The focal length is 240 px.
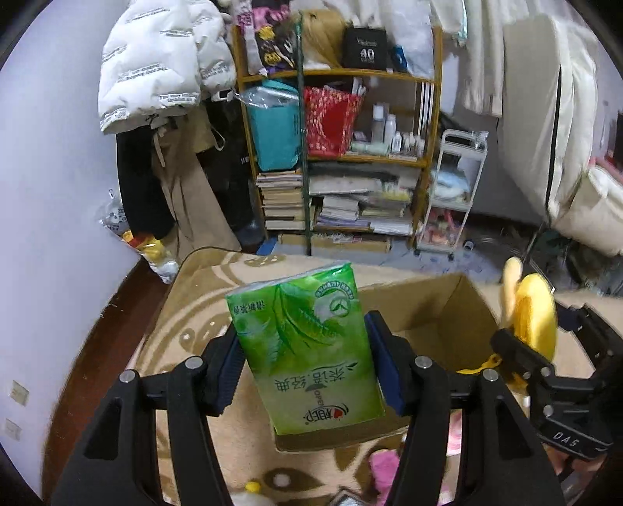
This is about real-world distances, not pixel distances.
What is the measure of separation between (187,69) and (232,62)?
0.224 metres

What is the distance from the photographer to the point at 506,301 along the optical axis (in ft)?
0.387

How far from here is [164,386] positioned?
64 millimetres

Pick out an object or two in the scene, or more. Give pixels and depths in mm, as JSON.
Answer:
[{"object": "open brown cardboard box", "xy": [459, 308], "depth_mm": 264}, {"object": "green plastic-wrapped tissue pack", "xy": [308, 345], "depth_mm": 86}, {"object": "patterned beige carpet", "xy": [194, 310], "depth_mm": 383}]

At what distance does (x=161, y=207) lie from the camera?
0.778 meters

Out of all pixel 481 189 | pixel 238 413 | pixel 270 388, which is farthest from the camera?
pixel 481 189

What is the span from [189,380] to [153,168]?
866mm

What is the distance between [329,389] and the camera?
0.085 metres

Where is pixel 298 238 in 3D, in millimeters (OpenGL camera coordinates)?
(-43, 69, -1099)

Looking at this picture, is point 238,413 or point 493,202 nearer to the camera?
point 238,413

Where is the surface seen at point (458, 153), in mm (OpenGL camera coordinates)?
(538, 359, -684)

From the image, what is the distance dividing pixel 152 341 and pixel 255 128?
709mm

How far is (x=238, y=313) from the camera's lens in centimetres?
9.0

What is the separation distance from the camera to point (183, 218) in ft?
2.928

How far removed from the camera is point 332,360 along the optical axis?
8.5 centimetres

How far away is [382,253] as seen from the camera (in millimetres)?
1046

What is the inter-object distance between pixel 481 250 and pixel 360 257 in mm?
670

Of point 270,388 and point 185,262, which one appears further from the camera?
point 185,262
